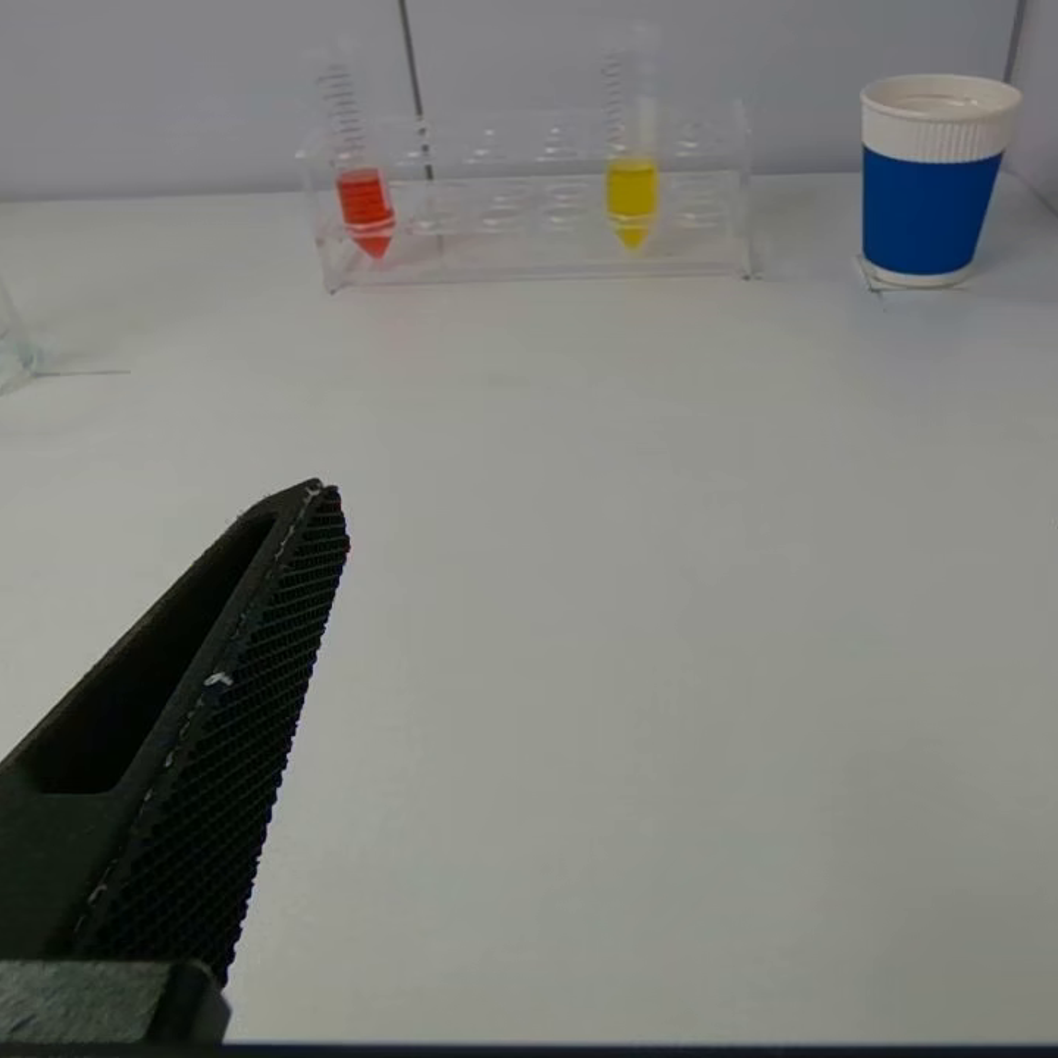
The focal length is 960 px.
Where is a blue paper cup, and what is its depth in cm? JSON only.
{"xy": [935, 115], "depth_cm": 44.3}
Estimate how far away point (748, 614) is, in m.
0.313
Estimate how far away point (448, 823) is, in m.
0.254
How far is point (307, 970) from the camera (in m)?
0.223
